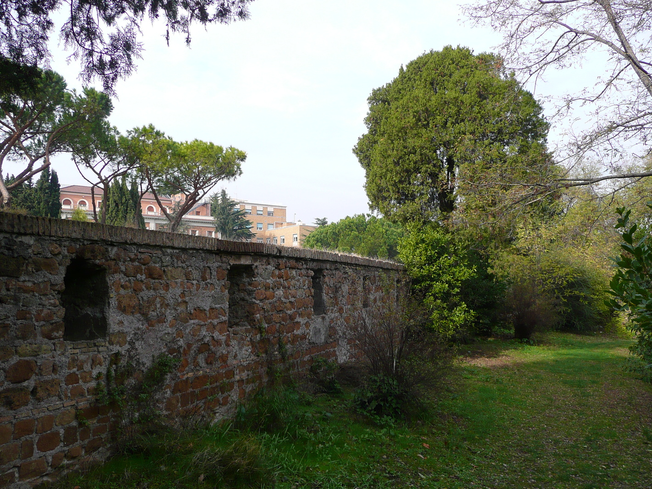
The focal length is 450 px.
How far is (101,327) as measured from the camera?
13.1ft

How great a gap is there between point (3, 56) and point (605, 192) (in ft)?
57.9

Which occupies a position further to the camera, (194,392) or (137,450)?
(194,392)

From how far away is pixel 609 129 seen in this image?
7.61 m

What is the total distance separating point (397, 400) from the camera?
20.1ft

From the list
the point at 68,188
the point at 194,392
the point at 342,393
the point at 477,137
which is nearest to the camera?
the point at 194,392

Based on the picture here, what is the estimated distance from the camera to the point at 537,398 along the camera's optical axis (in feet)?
26.2

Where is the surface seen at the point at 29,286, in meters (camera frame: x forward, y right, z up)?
(3.39, -2.24, -0.31)

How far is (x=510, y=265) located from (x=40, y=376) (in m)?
17.0

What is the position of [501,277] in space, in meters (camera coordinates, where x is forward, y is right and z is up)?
(16.20, 6.29, -1.16)

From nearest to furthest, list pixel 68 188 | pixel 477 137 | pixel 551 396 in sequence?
pixel 551 396, pixel 477 137, pixel 68 188

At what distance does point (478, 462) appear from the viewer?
201 inches

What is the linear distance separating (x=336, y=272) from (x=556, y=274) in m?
12.3

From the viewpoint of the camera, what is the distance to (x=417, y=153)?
16288 mm

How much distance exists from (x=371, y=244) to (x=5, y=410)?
4345 cm

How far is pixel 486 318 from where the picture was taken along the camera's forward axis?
13.8 meters

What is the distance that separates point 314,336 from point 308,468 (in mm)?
3101

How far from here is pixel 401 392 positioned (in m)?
6.11

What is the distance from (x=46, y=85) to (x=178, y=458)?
14.3 metres

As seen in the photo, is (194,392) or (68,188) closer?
(194,392)

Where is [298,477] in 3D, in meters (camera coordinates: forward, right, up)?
(4.20, -0.26, -2.17)

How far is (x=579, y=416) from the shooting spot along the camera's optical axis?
7038 millimetres

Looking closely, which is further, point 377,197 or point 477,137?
point 377,197
